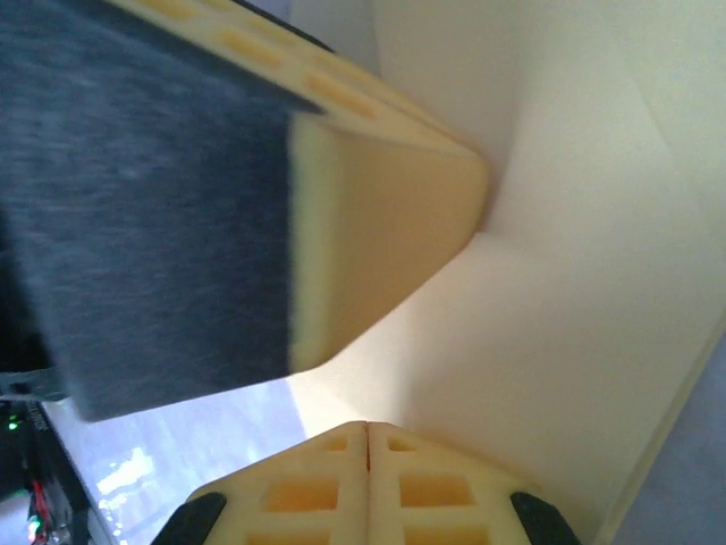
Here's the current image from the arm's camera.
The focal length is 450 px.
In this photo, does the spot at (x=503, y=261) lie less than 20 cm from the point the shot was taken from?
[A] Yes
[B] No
A
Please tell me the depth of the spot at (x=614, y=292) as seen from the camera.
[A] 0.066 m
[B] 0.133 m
A
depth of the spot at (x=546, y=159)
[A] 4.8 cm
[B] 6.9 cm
B
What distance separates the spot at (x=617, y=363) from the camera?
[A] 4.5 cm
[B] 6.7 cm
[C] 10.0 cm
B
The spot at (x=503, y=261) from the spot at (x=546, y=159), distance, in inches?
0.7 in
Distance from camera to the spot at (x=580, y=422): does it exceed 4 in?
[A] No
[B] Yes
A
